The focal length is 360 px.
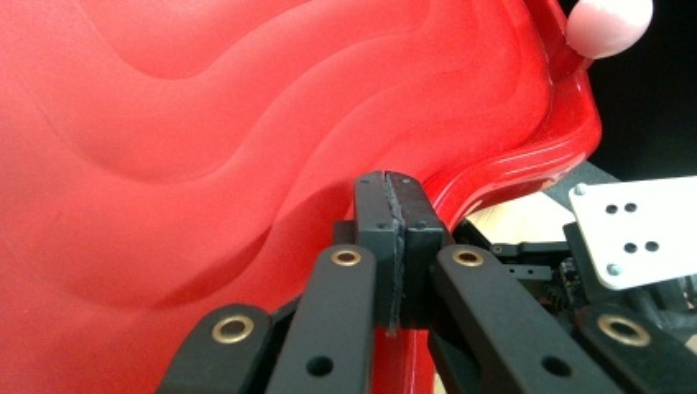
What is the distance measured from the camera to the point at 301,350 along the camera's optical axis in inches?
1.97

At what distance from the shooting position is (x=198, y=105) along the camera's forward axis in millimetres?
122

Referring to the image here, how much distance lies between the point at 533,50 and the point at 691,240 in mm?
112

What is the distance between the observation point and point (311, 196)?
5.37 inches

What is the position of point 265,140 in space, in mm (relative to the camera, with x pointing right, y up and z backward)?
(-30, 21, -132)

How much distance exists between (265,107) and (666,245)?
0.182m

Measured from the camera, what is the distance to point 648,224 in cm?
16.3

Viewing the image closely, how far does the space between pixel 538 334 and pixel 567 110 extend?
0.149 meters

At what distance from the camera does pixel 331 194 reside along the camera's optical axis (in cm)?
14.0

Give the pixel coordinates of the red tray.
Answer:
[204, 148]

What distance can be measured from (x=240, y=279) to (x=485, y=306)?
0.093 m

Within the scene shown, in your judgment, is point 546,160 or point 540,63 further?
point 540,63

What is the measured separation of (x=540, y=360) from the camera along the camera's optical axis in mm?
48

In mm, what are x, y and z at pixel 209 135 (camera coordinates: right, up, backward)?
(-48, 21, -123)

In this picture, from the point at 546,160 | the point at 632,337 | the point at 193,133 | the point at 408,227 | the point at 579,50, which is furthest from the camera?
the point at 579,50

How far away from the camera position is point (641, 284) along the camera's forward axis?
14.9cm

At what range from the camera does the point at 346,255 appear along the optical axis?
2.89 inches

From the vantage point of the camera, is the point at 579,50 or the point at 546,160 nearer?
the point at 546,160
